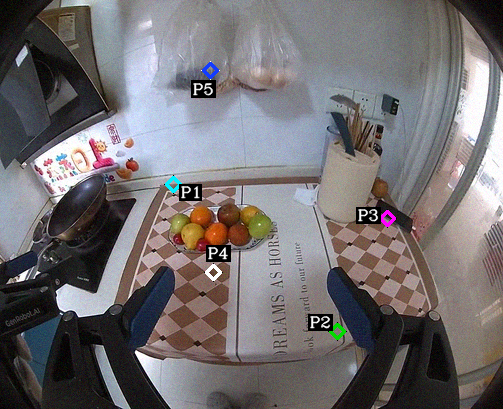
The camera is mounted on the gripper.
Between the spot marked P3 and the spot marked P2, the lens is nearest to the spot marked P2.
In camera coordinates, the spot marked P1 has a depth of 71 centimetres.
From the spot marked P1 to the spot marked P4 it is 42 centimetres.
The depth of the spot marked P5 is 37 centimetres.
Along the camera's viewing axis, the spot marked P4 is 46 centimetres out.
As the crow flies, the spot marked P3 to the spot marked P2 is 41 centimetres.
